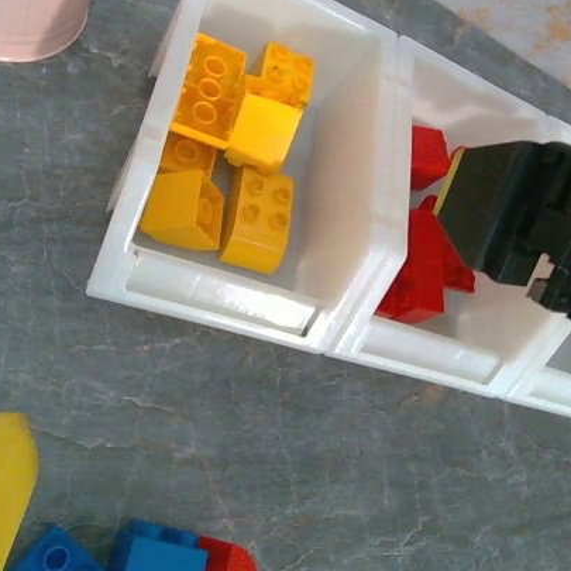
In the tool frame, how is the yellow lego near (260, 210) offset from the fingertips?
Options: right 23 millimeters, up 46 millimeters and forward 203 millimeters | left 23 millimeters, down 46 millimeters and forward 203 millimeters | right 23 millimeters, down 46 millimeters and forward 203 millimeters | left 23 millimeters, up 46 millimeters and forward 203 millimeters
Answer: left 23 millimeters, down 46 millimeters and forward 203 millimeters
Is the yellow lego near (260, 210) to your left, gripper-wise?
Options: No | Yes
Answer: Yes
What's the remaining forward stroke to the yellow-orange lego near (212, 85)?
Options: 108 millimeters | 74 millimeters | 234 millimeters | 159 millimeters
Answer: 234 millimeters
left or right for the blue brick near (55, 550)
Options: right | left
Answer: left
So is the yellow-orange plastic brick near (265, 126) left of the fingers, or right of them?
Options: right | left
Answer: left
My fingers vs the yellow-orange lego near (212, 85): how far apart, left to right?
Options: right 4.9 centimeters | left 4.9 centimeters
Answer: left 4.9 centimeters
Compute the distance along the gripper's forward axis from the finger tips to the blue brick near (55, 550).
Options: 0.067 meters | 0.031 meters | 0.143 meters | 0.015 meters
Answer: 0.067 meters
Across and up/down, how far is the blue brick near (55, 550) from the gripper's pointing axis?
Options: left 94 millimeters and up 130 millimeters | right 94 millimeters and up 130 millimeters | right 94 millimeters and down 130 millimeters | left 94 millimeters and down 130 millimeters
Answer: left 94 millimeters and down 130 millimeters
